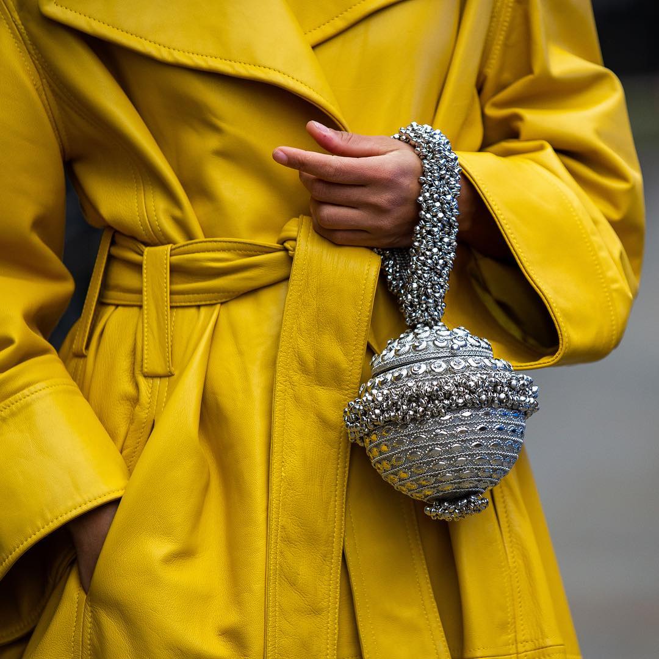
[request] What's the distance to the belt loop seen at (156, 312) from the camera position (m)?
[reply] about 0.918 m
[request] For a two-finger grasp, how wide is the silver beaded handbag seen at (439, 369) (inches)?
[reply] about 4.1 in
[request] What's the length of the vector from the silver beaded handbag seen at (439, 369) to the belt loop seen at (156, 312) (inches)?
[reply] about 9.0 in
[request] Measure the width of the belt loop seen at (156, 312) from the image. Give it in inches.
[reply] about 0.7 in
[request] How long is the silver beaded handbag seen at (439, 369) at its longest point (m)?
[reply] about 0.249 m
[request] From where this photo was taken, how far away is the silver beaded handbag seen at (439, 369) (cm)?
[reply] about 80.1 cm
